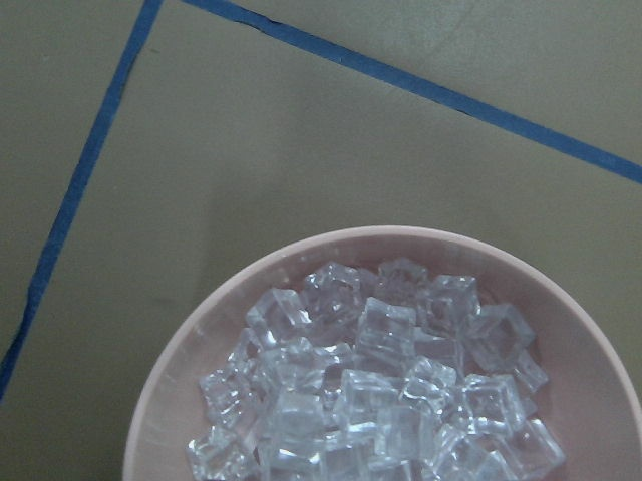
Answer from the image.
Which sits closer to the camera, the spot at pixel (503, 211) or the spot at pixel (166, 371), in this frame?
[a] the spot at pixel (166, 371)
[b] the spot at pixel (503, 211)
a

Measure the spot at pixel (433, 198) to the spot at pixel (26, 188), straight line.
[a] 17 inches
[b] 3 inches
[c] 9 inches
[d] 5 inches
c

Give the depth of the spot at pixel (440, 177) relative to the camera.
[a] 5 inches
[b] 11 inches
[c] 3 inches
b

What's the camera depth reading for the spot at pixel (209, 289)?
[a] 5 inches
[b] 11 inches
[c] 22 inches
b

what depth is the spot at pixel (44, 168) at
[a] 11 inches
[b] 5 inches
a

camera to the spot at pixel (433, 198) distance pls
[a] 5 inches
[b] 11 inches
b

